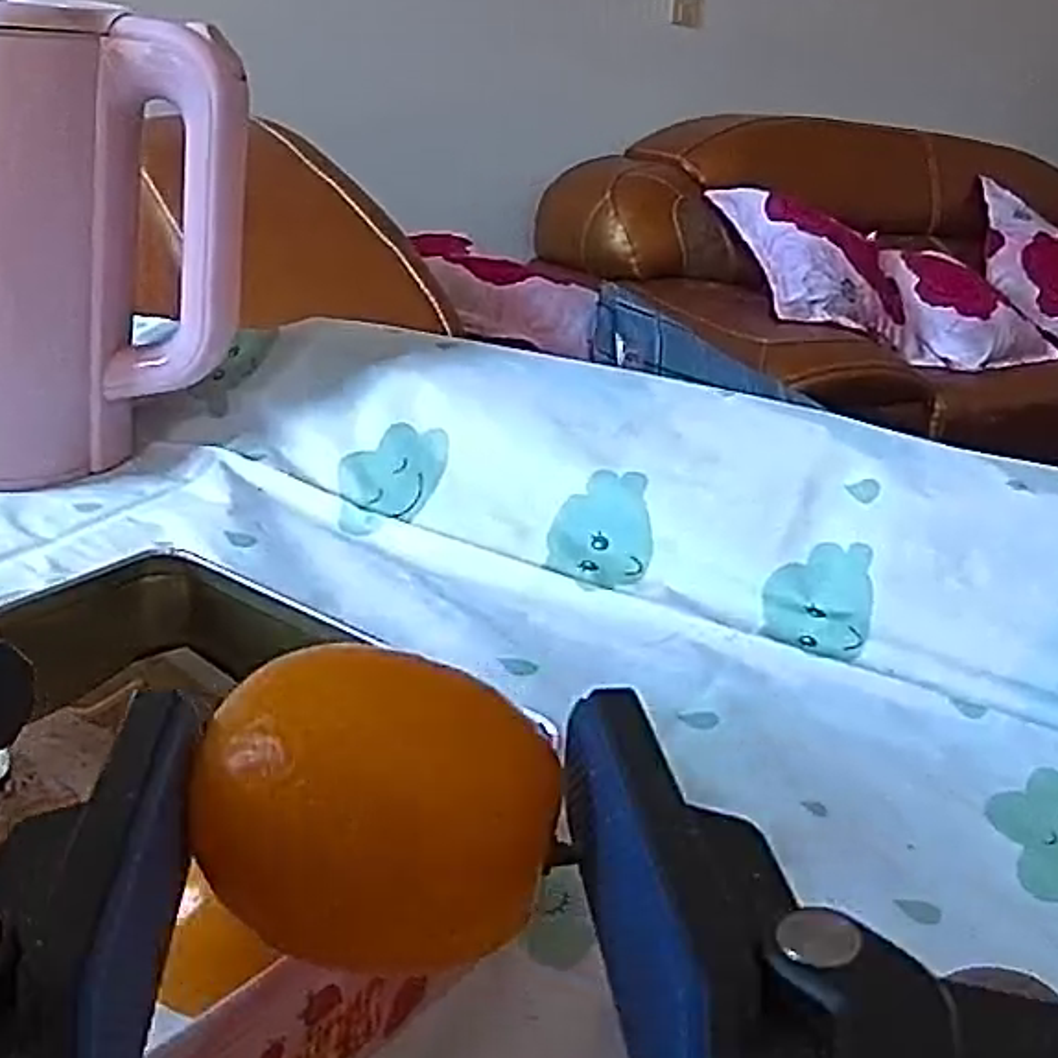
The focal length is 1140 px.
[request] Suppose the image were accidentally flipped horizontally. Would the orange at (365, 799) then show up to the right or left of the pink kettle? Return JSON.
[reply] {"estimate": "left"}
[request] Scanning this photo from bottom to top, which of the orange at (365, 799) or the pink kettle do you reach last? Return JSON.
[reply] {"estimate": "the pink kettle"}
[request] Moving a pointer leftward across the image, is the orange at (365, 799) reached after the pink kettle? Return JSON.
[reply] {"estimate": "no"}
[request] If y counts upward from the bottom of the image, does min(y of the pink kettle, y of the orange at (365, 799)) equal the y of the pink kettle? Return JSON.
[reply] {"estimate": "no"}
[request] Towing the orange at (365, 799) and the pink kettle away from the lens together, is the pink kettle the trailing one? Return JSON.
[reply] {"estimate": "no"}
[request] Does reaching the pink kettle with the camera take a longer move than reaching the orange at (365, 799)? Return JSON.
[reply] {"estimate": "yes"}
